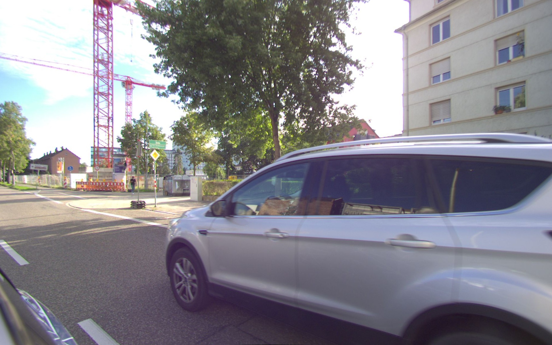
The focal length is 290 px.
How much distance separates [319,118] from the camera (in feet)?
41.9

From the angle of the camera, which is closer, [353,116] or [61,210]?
[353,116]

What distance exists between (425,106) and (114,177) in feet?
107

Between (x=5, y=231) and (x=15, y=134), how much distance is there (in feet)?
227

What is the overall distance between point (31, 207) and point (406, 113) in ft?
85.1

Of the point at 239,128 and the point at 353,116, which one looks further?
the point at 239,128

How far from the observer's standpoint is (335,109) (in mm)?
11439

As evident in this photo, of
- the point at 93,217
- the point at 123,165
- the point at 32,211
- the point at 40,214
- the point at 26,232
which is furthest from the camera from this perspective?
the point at 123,165

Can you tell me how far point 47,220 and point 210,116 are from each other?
684cm

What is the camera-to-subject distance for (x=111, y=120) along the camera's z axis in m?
41.3

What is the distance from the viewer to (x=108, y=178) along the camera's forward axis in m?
39.2

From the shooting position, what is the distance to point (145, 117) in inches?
1376

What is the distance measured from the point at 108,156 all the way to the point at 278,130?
37.1m

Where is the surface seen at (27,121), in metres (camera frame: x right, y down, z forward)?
(-52.56, -10.43, 61.81)

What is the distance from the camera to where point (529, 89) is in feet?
54.6

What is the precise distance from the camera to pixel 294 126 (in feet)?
43.0

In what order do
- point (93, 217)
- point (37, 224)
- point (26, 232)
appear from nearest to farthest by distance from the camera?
point (26, 232)
point (37, 224)
point (93, 217)

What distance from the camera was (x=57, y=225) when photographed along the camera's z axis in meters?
8.72

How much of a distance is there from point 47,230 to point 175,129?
64.5ft

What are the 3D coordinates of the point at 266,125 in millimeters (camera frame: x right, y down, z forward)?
(-262, -2227, 14202)

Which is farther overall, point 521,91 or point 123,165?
point 123,165

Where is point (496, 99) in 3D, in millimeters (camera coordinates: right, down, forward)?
(14318, -4459, 18241)

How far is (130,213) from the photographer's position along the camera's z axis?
38.0ft
